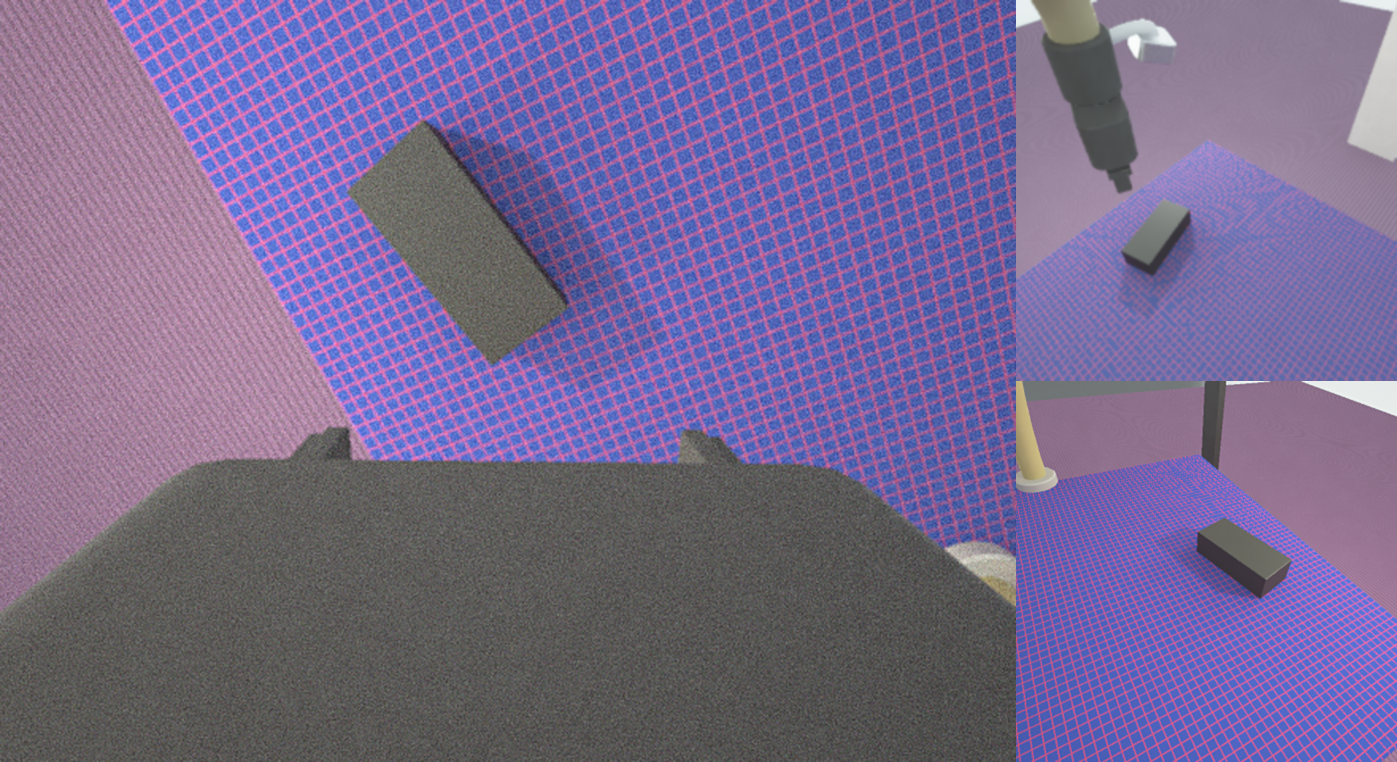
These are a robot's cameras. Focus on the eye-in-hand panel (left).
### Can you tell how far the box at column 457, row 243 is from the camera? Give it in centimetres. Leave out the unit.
37.4

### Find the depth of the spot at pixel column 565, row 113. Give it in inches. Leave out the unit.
15.2

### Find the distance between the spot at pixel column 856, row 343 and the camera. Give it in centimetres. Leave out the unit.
42.8

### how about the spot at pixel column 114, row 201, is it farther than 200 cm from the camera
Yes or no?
No

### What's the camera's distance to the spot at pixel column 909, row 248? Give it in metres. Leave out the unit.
0.403

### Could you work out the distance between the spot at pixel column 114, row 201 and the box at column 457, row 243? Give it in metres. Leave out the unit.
1.356

